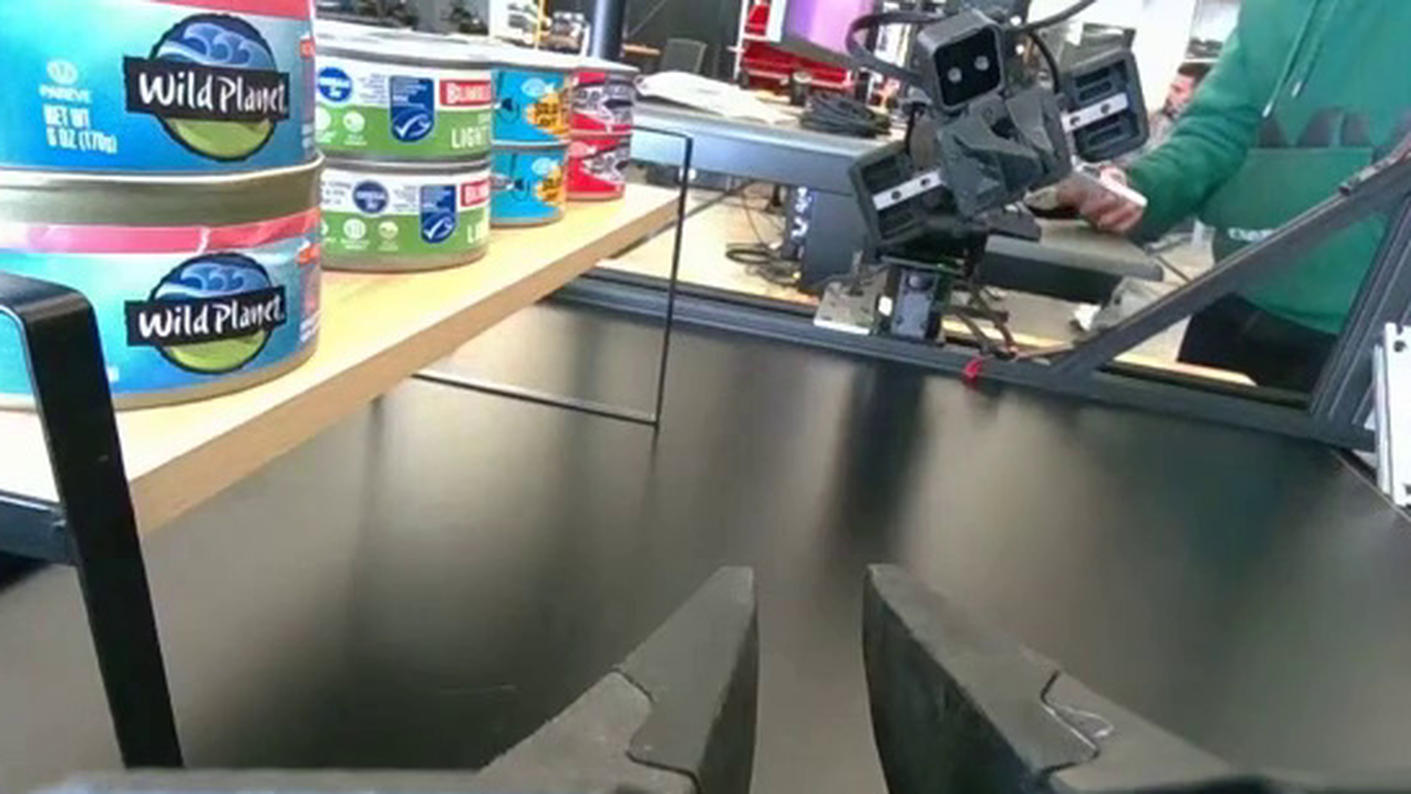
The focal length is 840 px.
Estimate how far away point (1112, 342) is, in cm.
73.7
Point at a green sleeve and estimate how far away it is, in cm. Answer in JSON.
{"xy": [1169, 177], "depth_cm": 86.9}
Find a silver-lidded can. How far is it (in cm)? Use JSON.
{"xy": [404, 210], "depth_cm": 26.0}
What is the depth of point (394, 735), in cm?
30.2
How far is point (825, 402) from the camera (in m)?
0.662
